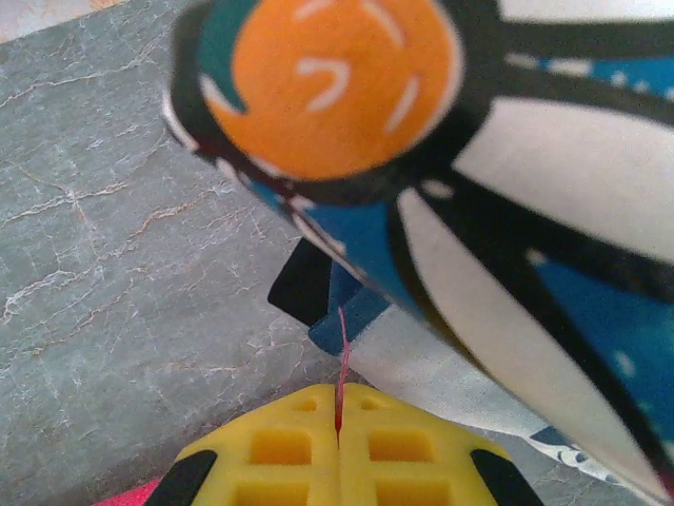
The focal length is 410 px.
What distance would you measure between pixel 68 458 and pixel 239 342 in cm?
9.9

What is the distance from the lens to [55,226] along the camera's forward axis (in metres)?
0.219

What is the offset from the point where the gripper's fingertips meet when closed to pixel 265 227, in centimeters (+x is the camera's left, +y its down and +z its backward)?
(3.9, -4.7, -11.9)

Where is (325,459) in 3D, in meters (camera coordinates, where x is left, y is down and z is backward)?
(0.002, 0.032, -0.062)

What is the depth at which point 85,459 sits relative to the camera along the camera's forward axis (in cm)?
19.8

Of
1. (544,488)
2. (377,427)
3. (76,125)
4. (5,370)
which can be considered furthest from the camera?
(76,125)

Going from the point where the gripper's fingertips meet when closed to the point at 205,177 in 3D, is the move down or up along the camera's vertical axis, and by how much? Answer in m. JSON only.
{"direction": "up", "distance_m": 0.073}

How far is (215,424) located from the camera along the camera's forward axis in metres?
0.197

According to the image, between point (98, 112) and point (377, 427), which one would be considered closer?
point (377, 427)

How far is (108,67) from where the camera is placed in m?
0.234

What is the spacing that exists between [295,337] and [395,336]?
89mm

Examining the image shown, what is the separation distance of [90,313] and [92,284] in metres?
0.015

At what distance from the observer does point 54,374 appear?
20.6 centimetres

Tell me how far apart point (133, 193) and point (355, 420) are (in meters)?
0.196

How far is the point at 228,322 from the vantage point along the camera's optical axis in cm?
20.5

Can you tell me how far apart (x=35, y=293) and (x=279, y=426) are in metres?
0.206

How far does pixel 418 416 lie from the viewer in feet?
0.244

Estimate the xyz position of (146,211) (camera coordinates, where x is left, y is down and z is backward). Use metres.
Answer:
(0.103, -0.020, -0.218)

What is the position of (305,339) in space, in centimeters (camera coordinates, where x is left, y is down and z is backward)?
(1.7, 4.4, -20.2)

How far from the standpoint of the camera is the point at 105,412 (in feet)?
0.659

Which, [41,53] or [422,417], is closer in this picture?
[422,417]

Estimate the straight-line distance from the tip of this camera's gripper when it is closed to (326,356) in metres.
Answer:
0.108

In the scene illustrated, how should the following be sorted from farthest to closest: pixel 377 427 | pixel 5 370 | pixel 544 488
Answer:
pixel 5 370 > pixel 544 488 > pixel 377 427

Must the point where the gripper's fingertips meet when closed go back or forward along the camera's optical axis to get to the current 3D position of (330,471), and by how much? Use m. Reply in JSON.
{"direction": "back", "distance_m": 0.034}

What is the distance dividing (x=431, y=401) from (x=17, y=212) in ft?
0.770

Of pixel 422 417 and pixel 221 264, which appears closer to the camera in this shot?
pixel 422 417

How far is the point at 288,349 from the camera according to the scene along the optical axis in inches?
7.92
